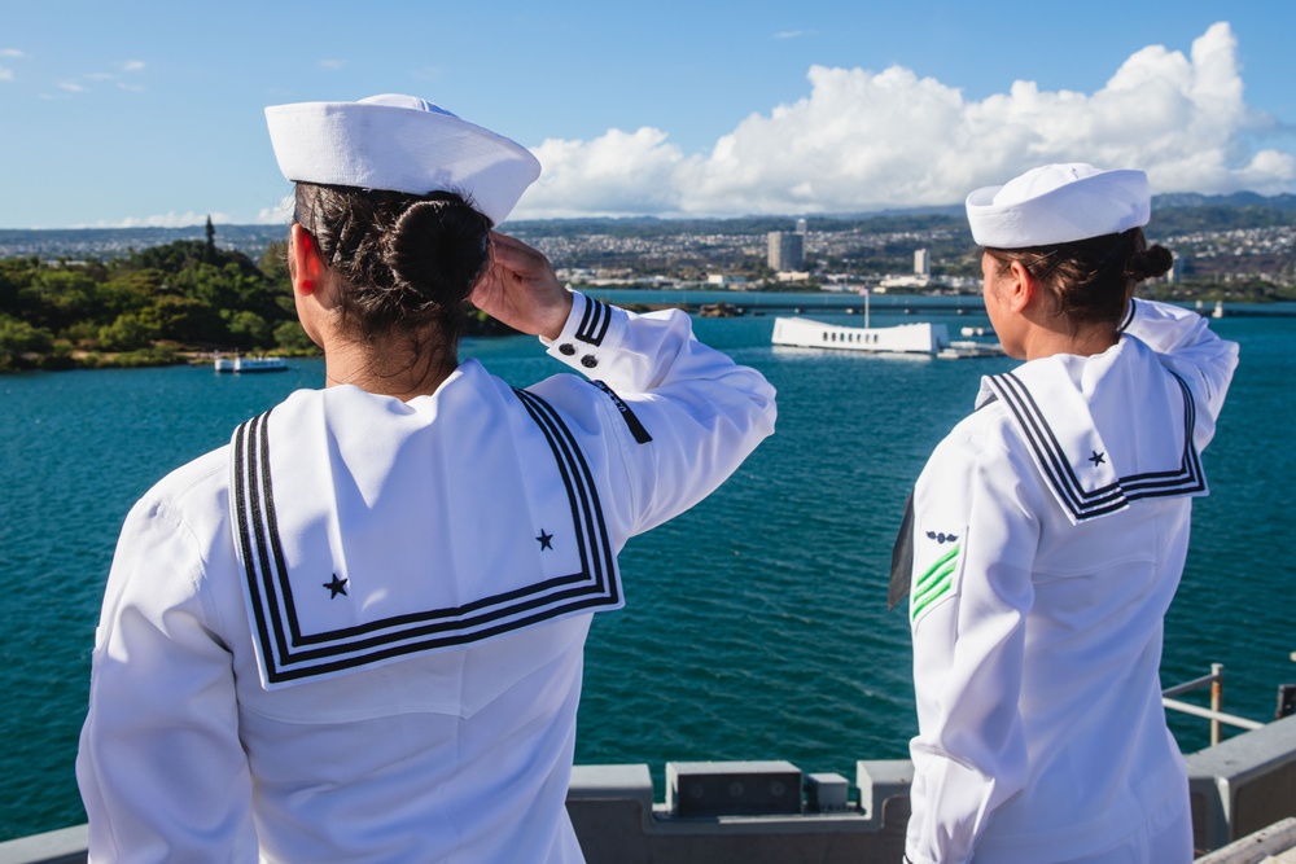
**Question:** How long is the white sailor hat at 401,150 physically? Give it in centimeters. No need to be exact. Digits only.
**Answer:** 26

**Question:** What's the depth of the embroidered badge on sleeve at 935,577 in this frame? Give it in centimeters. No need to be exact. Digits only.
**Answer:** 188

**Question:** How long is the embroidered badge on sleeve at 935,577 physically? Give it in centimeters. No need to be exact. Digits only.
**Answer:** 11

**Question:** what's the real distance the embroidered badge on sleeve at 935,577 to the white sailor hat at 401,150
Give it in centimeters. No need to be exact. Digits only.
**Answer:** 81

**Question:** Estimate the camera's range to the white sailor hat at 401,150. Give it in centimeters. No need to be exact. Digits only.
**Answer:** 151

